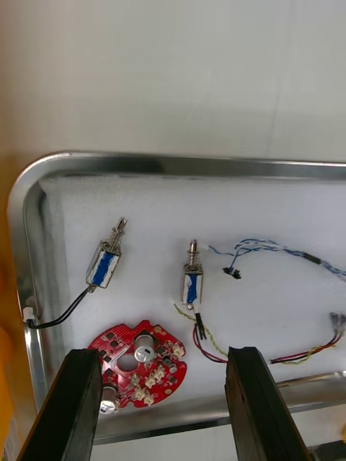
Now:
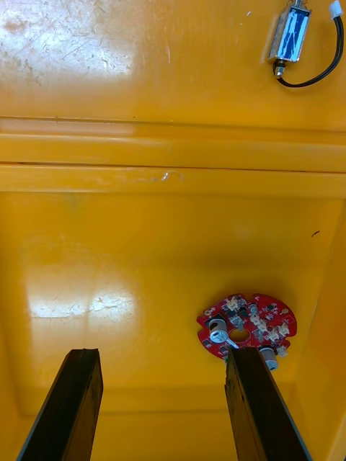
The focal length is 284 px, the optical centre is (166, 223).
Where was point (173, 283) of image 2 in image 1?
out of view
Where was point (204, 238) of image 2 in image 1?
out of view
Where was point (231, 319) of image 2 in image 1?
out of view
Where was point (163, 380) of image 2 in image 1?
out of view
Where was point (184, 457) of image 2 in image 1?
out of view
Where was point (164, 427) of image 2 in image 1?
out of view
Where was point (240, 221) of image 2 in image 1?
out of view
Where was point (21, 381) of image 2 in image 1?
out of view
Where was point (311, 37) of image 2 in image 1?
out of view
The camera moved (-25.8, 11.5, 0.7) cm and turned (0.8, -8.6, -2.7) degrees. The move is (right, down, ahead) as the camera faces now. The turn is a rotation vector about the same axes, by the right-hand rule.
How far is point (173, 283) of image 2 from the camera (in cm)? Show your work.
Match in image 1: out of view, so can't triangulate
Depth ≈ 25.5 cm
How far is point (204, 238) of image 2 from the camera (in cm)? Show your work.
Match in image 1: out of view, so can't triangulate
Depth ≈ 24.0 cm
